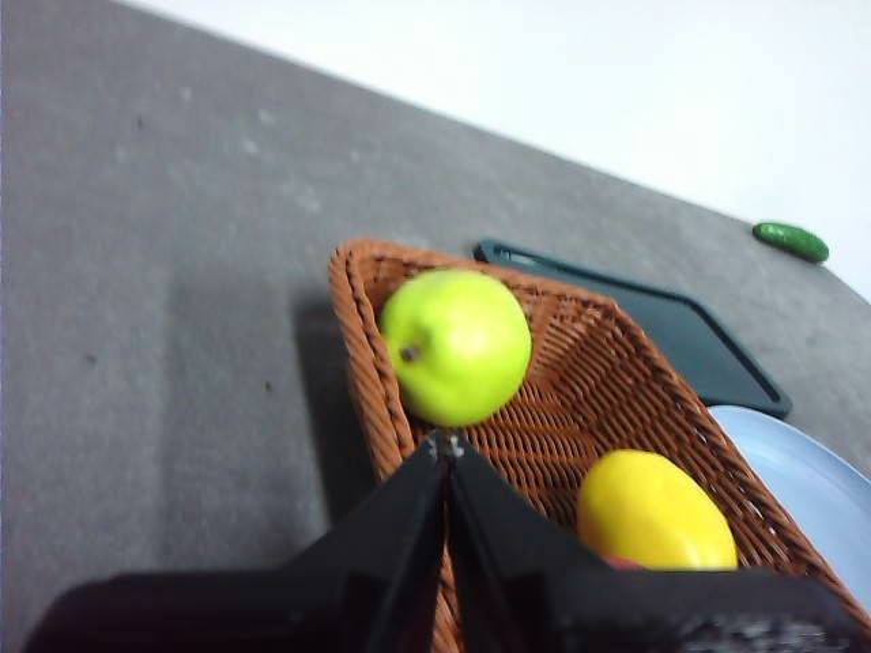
Q: Tell me the horizontal and vertical moves to align the end effector with the lemon at x=653, y=512. Measure in cm.
A: The offset is 8.1 cm right and 7.9 cm down.
Q: How far the fingers are from the basket at x=572, y=395, in cm?
A: Around 25.7 cm, I'd say.
Q: how far do I still have to push forward to be even with the lemon at x=653, y=512
Measure in cm.
A: Estimated 8.5 cm.
